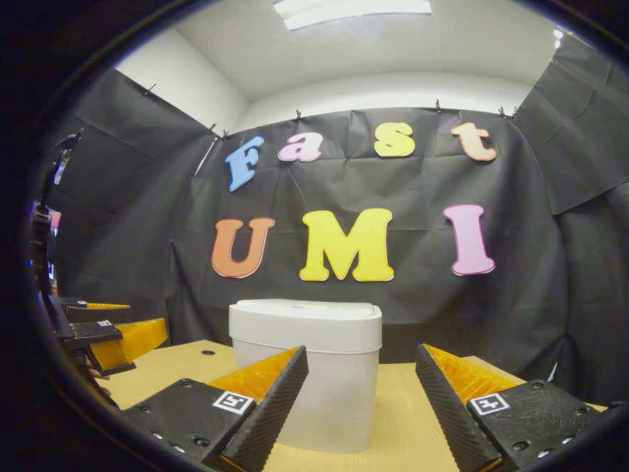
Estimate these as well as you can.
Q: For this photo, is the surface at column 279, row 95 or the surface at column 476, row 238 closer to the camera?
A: the surface at column 476, row 238
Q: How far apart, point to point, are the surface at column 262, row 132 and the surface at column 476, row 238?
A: ~130.2 cm
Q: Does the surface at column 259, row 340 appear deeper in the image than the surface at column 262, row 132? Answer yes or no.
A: no
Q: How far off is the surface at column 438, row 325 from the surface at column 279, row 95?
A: ~234.0 cm
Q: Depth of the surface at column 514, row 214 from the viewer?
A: ~59.8 cm
